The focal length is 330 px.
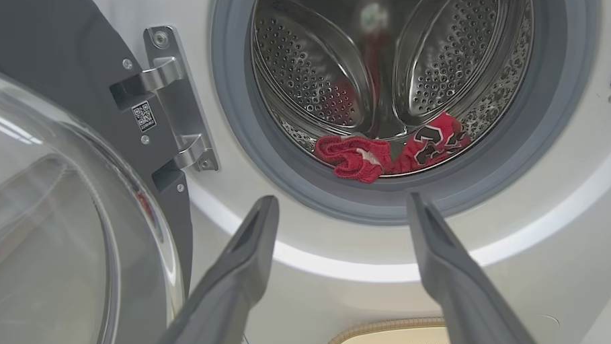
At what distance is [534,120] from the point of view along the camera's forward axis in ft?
0.932

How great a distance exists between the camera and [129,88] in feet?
0.803

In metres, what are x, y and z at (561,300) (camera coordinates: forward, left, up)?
(0.399, -0.329, -0.167)

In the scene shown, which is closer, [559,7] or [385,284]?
[559,7]

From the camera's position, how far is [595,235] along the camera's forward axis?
328 millimetres

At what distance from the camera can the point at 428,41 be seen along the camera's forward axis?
0.513 meters

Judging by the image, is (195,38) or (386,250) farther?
(386,250)

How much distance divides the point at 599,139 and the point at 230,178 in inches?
14.51

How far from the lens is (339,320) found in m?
0.454

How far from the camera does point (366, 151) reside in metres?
0.396

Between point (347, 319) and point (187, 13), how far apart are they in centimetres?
40.3

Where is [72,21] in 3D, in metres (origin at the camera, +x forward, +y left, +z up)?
(0.187, 0.133, 0.085)

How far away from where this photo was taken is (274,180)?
0.357m

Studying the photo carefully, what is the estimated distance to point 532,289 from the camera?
1.278 feet

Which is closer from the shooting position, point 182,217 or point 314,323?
point 182,217

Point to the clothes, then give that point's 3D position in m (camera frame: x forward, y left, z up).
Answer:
(361, 165), at (0.390, -0.068, 0.008)

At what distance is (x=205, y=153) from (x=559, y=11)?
0.337 m

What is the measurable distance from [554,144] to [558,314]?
0.890 feet
